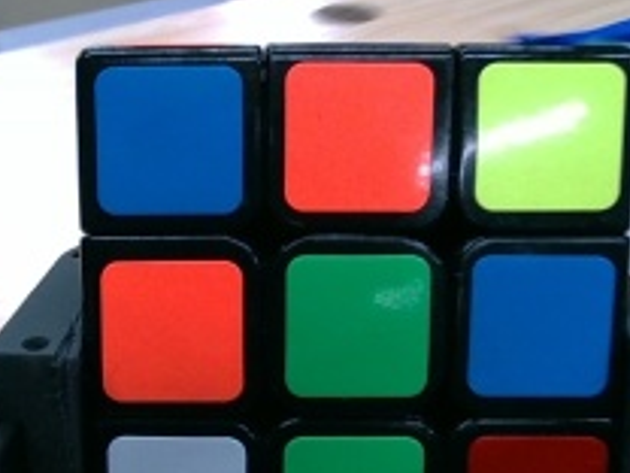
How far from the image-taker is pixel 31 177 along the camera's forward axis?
12.09 inches

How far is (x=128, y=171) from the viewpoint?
0.245 ft

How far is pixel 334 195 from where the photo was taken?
76 millimetres

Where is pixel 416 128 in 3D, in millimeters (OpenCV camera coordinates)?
(11, -12, 75)

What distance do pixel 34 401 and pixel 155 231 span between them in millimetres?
23

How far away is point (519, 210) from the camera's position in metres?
0.076

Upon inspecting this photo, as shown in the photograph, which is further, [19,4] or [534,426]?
[19,4]

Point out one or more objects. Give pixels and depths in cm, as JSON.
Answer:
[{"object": "cube", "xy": [358, 313], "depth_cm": 7.6}]

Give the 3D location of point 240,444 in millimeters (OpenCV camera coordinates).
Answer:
(-9, 25, 77)

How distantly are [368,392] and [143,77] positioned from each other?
44 millimetres

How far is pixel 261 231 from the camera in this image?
0.076 meters

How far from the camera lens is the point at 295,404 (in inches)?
3.03

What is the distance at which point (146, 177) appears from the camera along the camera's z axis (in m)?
0.075

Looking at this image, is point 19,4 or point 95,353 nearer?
point 95,353

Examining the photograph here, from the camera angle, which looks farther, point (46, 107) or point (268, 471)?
point (46, 107)

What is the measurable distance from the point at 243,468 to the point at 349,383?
0.054 ft

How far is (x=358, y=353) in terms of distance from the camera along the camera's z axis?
0.251 feet

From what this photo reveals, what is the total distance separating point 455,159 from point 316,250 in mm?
19
